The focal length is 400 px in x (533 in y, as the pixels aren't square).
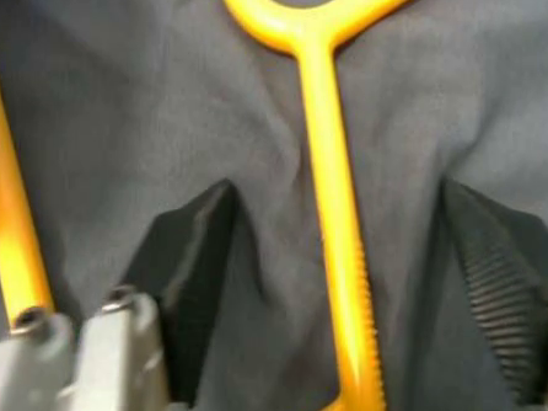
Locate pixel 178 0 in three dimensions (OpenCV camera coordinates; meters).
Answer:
(-0.037, -0.060, 0.160)

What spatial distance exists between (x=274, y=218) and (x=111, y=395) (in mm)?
81

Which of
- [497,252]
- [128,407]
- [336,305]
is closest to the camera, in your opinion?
[128,407]

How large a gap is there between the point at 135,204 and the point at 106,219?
0.037ft

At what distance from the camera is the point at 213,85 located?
5.96 inches

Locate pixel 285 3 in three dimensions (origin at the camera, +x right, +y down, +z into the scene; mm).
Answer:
(5, -58, 155)

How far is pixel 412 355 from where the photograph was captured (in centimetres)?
12.8

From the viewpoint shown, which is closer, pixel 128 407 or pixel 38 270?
pixel 128 407

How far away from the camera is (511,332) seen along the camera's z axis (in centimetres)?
9.2

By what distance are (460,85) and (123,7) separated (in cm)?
13.1

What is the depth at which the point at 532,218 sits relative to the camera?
0.323ft

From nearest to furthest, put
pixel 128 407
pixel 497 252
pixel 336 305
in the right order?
1. pixel 128 407
2. pixel 497 252
3. pixel 336 305

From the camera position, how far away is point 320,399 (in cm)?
13.0

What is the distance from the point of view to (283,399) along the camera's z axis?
13.1cm

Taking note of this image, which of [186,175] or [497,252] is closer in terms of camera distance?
[497,252]

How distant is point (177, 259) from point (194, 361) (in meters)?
0.019

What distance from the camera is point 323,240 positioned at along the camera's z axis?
13.6 cm

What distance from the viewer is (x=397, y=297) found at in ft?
0.426

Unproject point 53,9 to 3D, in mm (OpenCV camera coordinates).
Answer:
(-87, -58, 165)

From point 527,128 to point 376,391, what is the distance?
8.8 cm

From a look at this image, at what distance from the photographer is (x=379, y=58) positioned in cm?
14.5

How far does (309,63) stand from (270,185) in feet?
0.115
